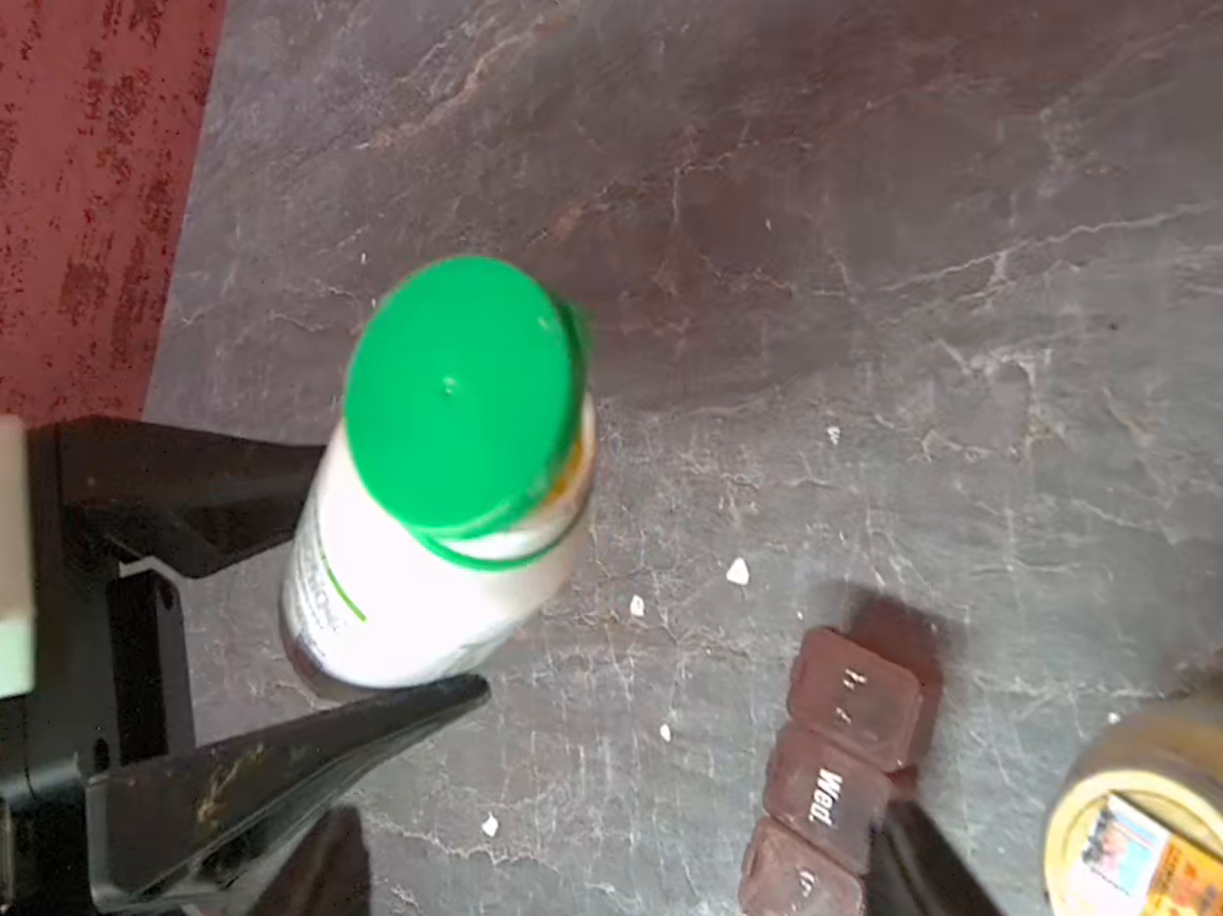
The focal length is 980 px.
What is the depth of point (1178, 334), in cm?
27.4
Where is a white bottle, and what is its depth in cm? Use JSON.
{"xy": [440, 533], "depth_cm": 14.2}
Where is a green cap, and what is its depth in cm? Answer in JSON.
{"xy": [469, 363], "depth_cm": 14.3}
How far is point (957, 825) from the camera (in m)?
0.29
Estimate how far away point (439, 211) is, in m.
0.51
